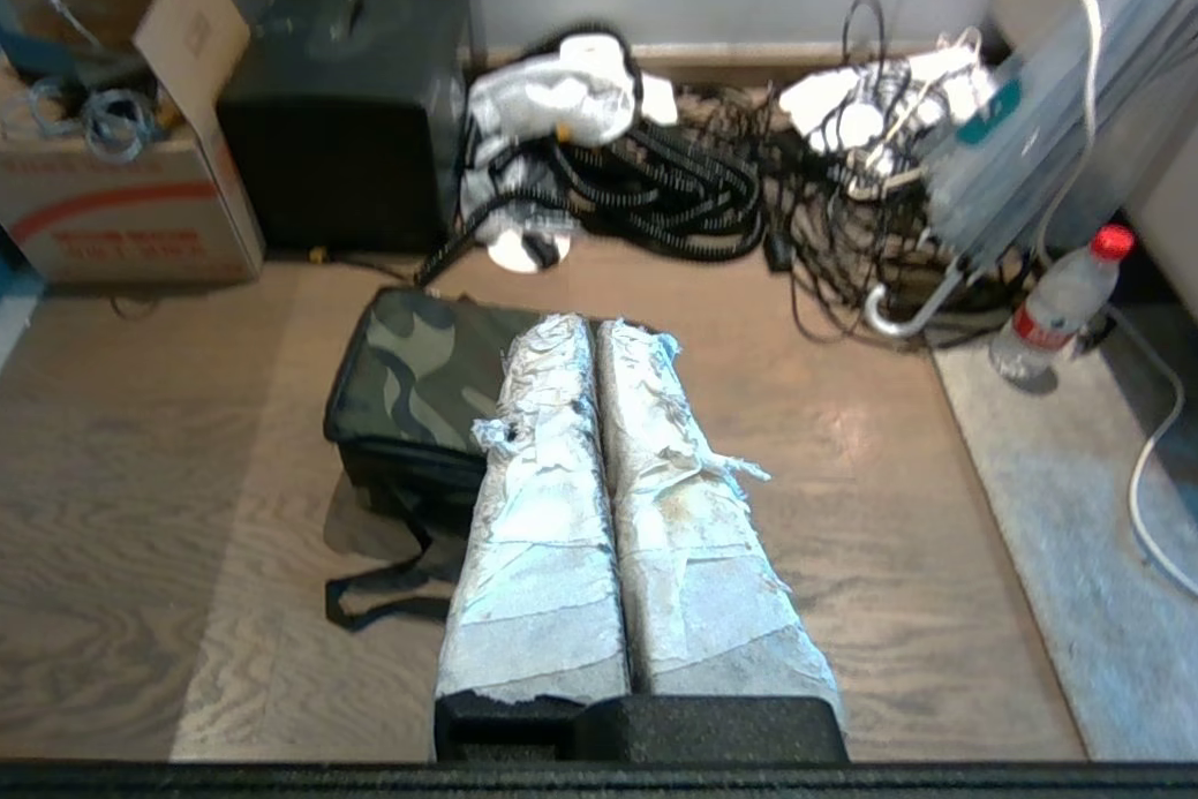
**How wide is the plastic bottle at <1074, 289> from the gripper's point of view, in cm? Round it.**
6

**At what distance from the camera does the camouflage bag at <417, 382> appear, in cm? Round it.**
71

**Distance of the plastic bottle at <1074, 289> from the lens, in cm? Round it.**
78

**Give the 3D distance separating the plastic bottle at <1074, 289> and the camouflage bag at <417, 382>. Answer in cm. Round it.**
69

